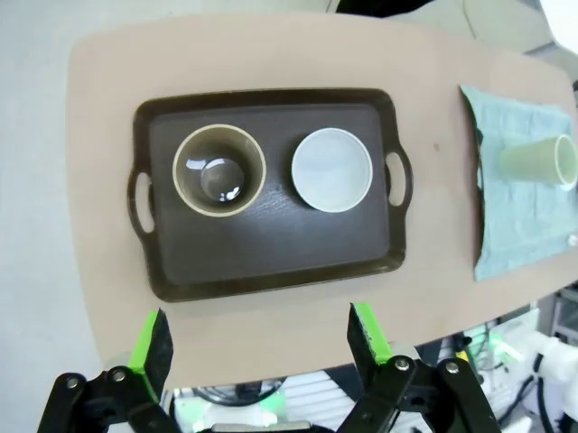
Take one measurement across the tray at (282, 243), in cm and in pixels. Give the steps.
Physical span ≈ 28.6 cm
Edge pixels: (258, 90), (281, 287)
Apparent span = sqrt((281 - 258)^2 + (287 - 90)^2) = 198 px
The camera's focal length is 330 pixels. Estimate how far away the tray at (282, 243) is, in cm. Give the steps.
Distance = focal length * physical span / apparent span = 330 * 28.6 / 198 = 47.7 cm
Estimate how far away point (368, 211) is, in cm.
50.3
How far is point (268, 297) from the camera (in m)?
0.49
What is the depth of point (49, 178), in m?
1.10
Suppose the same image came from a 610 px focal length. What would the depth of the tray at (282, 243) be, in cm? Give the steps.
Distance = focal length * physical span / apparent span = 610 * 28.6 / 198 = 88.1 cm
